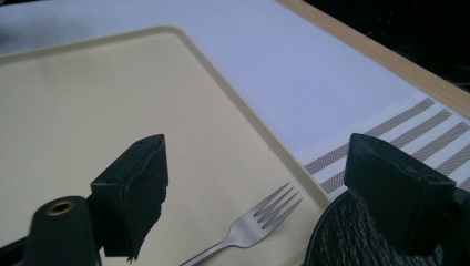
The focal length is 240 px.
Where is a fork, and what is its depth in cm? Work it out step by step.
Position in the image: (259, 221)
Edges: (234, 222), (251, 245)
Apparent span = √((251 - 234)² + (245 - 222)²) = 29 px
Actual span ≈ 2.2 cm
Depth = focal length · actual span / apparent span = 240 · 2.2 / 29 = 18.2 cm
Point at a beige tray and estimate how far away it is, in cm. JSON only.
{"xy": [99, 93], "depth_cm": 28.3}
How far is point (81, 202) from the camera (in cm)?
6.2
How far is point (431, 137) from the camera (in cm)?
27.0
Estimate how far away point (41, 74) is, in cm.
29.7
